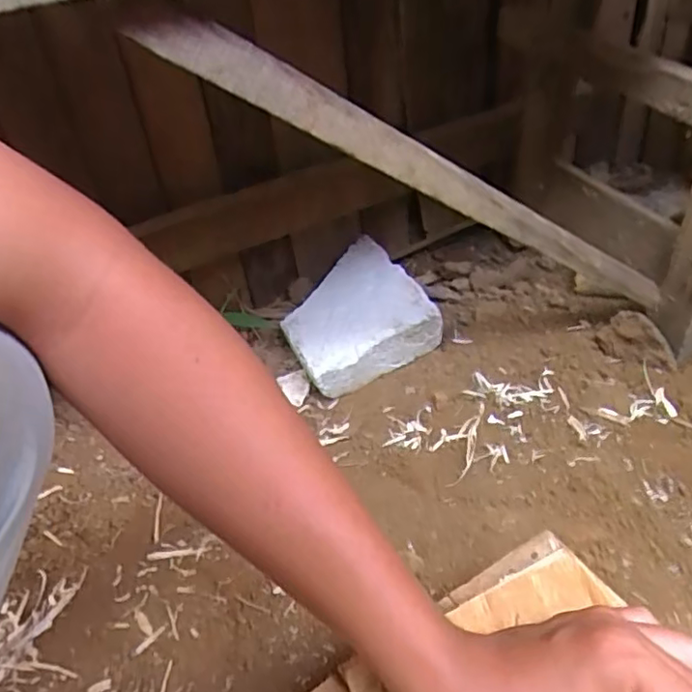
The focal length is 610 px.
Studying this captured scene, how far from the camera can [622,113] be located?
3.070 ft

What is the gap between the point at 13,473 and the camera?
0.823ft

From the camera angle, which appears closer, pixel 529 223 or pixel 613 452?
pixel 529 223

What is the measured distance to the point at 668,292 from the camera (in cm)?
76.7

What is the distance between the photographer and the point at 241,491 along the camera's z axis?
0.27 meters

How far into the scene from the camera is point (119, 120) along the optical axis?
77.1cm

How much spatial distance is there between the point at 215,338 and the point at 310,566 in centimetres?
11.1

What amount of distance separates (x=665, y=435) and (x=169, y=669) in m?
0.57

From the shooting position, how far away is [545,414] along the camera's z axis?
0.74 meters

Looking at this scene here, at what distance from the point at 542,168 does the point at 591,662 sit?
0.91 metres

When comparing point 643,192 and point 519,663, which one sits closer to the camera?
point 519,663

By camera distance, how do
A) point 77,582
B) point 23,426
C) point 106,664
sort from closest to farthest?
point 23,426 → point 106,664 → point 77,582

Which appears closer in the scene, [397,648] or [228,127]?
[397,648]

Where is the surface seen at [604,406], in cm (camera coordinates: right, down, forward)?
(31.2, 7.3, 73.4)

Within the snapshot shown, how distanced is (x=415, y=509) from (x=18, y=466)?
1.549 ft

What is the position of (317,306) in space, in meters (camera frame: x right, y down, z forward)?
(-0.041, -0.057, 0.880)

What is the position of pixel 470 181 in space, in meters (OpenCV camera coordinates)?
(0.107, -0.143, 0.526)

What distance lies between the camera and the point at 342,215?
35.03 inches

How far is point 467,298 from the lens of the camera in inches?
37.19

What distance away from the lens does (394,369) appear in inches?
33.42

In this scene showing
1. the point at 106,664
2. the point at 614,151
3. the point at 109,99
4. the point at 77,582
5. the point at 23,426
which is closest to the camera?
the point at 23,426

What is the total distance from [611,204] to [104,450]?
2.487 ft

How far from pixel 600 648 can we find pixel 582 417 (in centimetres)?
50.7
